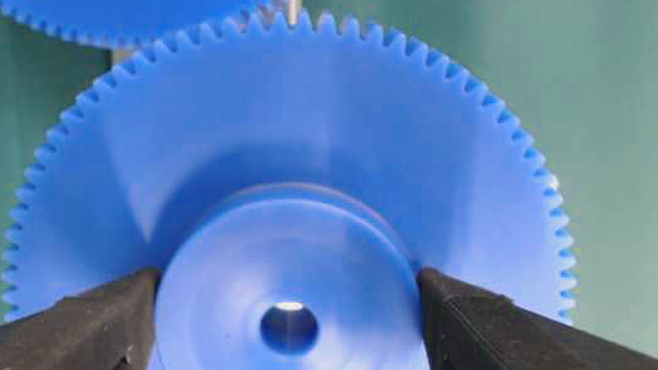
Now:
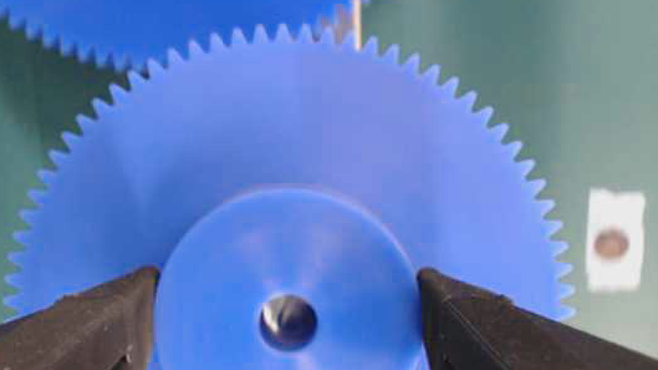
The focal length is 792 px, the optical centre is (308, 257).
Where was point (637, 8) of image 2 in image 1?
[540, 40]
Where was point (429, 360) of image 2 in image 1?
moved
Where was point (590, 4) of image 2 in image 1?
[500, 37]
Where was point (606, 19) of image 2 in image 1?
[514, 49]
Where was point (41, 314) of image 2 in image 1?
on the gripper
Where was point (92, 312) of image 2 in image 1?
on the gripper
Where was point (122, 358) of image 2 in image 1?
on the gripper
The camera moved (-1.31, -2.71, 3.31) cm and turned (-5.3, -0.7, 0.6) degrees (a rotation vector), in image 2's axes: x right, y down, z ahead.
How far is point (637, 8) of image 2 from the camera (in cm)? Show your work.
In image 1: (540, 40)
Lens distortion: small
Without the rotation = (540, 40) rotated by (5.3, 0.7, -0.6) degrees = (555, -45)
Shift in x = 555 − 637 = -82 px
Pixels from centre = 555 − 308 = 247 px
Depth = (focal length × move right − pixels from centre × move ahead) ÷ shift = (792 × (-1.31) − 247 × 3.31) ÷ (-82) = (-1037.52 − 817.57) ÷ (-82) = -1855.09 ÷ (-82) = 22.6 cm
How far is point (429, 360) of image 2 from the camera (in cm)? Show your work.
In image 1: it moved, so can't triangulate
Depth by eye ≈ 16.0 cm
